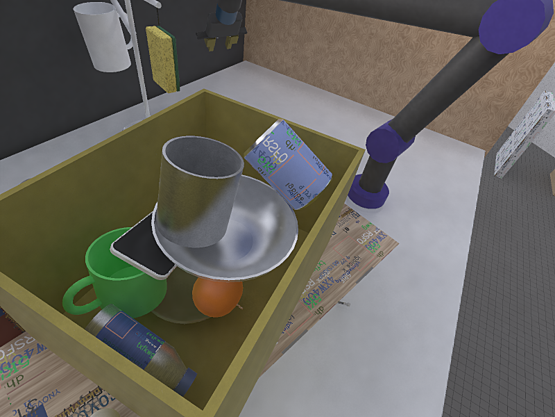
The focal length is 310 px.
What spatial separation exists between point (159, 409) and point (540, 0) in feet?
1.961

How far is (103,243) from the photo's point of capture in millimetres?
404

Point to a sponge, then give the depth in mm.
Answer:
[164,58], 505 mm

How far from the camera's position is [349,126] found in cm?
97.2

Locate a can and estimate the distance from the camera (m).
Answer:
(288, 165), 0.394 m

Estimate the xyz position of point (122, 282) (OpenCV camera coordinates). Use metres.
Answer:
(-0.181, 0.086, 0.358)

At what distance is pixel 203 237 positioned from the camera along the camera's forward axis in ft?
1.184

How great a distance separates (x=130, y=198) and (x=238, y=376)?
346 millimetres

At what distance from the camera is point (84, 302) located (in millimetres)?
464

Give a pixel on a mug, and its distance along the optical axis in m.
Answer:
(115,290), 0.365 m

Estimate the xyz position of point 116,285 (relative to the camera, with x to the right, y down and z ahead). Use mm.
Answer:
(-189, 91, 360)

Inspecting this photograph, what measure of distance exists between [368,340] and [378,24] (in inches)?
35.90

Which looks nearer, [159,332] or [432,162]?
[159,332]

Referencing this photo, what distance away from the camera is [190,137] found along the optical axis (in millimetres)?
366

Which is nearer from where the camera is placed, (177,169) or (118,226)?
(177,169)

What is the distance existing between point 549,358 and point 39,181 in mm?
1930

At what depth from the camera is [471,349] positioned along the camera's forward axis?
1.347 meters

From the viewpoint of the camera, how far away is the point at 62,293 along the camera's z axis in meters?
0.430

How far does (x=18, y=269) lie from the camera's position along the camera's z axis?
1.166ft

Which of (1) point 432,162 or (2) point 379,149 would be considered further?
(1) point 432,162
